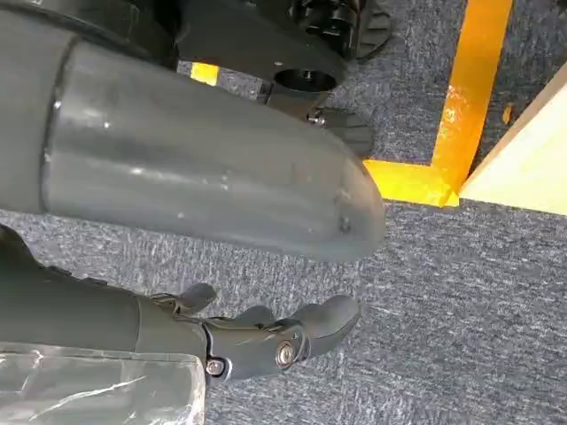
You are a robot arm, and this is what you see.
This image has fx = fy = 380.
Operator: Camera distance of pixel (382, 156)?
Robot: 64 cm
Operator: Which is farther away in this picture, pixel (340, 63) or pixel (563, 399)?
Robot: pixel (563, 399)
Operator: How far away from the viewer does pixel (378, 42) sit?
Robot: 64 cm
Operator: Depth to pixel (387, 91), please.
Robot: 64 cm
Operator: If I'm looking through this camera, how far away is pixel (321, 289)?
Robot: 67 cm
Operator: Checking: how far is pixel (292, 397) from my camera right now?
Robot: 67 cm
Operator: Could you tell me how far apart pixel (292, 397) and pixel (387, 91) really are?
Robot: 55 cm
